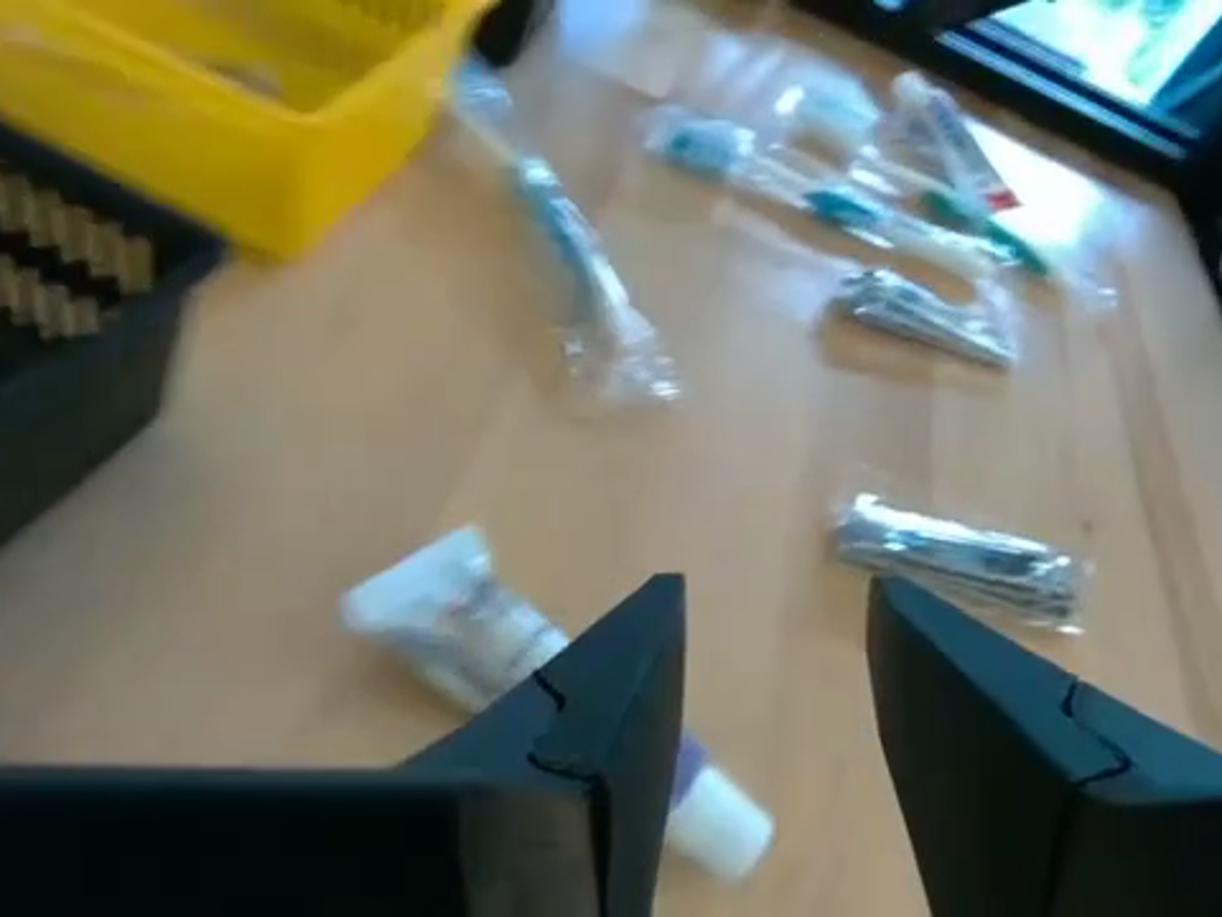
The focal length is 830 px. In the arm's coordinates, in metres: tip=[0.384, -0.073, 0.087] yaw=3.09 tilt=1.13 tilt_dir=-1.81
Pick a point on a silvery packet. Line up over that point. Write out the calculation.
Silvery packet: at (958, 554)
Going straight down, the gripper lands at: (581, 835)
Error right in the picture ≈ 0.105 m
Error up in the picture ≈ 0.092 m
Picture right, in the arm's axes = (cos(yaw), sin(yaw)) = (cos(3.09), sin(3.09)) = (-0.999, 0.052)
Picture up, in the arm's axes = (-sin(yaw), cos(yaw)) = (-0.052, -0.999)
Move = error right · picture right + error up · picture up = 0.105 · (-0.999, 0.052) + 0.092 · (-0.052, -0.999) = (-0.110, -0.086) m
New position = tip + move = (0.384, -0.073) + (-0.110, -0.086) = (0.274, -0.159) m
Distance to move = √((-0.110)² + (-0.086)²) = 0.140 m
Lined up already (within 0.02 m)? 0.140 ≥ 0.02, so no
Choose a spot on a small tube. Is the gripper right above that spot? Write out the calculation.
Small tube: at (459, 620)
Going straight down, the gripper lands at: (581, 835)
Error right in the picture ≈ -0.036 m
Error up in the picture ≈ 0.032 m
Picture right, in the arm's axes = (cos(yaw), sin(yaw)) = (cos(3.09), sin(3.09)) = (-0.999, 0.052)
Picture up, in the arm's axes = (-sin(yaw), cos(yaw)) = (-0.052, -0.999)
Move = error right · picture right + error up · picture up = -0.036 · (-0.999, 0.052) + 0.032 · (-0.052, -0.999) = (0.034, -0.034) m
New position = tip + move = (0.384, -0.073) + (0.034, -0.034) = (0.418, -0.107) m
Distance to move = √(0.034² + (-0.034)²) = 0.048 m
Lined up (within 0.02 m)? 0.048 ≥ 0.02, so no
